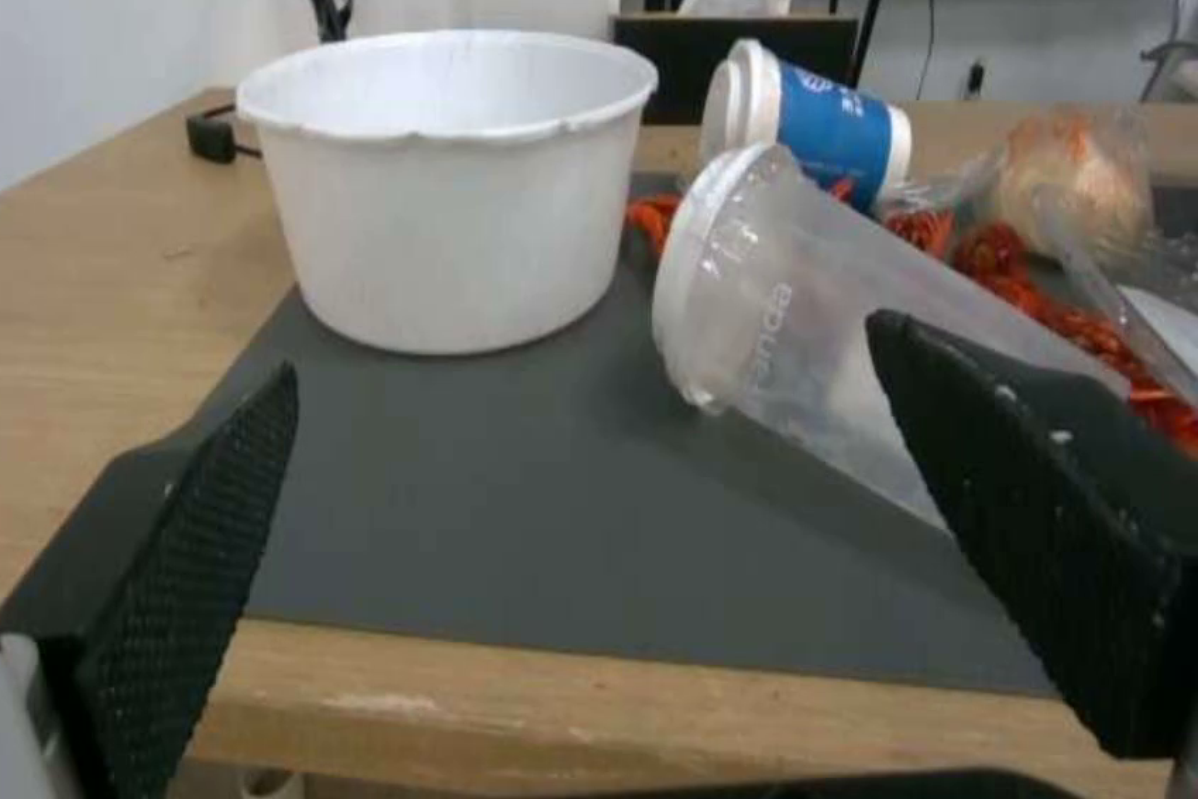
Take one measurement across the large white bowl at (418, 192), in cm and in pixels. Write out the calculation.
Real size ~ 17.3 cm
Opposite edges: (275, 192), (627, 192)
Apparent size = 627 - 275 = 352 px
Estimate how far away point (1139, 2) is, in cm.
244.4
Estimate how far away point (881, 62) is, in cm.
261.1
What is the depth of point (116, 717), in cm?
7.3
